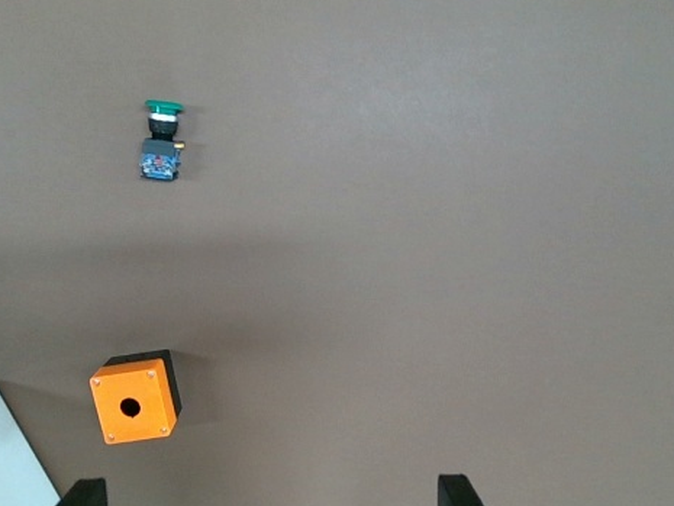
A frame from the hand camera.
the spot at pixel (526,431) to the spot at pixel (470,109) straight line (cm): 38.3
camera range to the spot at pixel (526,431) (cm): 67.5
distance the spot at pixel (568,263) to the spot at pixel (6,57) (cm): 64.2
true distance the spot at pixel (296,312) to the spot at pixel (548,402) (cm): 32.0
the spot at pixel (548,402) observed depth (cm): 67.0
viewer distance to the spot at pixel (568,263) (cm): 64.0
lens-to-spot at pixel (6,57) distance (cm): 57.0
